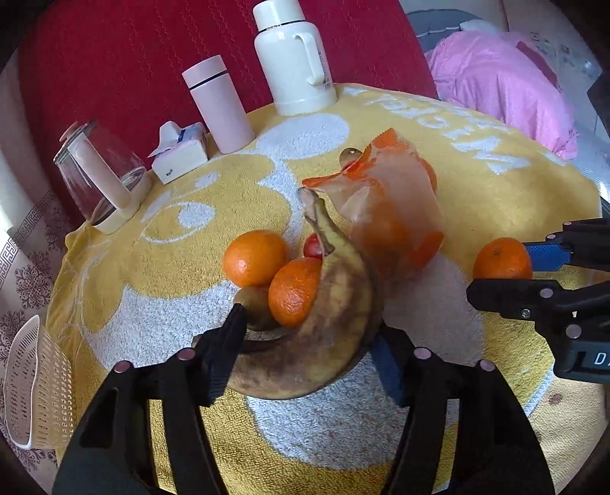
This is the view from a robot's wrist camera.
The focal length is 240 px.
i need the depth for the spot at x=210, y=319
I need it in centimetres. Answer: 15.4cm
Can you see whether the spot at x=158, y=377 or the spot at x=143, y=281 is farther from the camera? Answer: The spot at x=143, y=281
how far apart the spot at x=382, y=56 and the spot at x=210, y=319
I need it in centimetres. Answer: 111.5cm
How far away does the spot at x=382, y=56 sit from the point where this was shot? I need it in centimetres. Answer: 70.9cm
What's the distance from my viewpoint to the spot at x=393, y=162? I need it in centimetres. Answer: 11.1cm
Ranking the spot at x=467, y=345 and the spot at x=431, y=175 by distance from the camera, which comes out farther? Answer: The spot at x=431, y=175
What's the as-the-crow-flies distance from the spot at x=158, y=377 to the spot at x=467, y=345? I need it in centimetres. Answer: 14.4cm
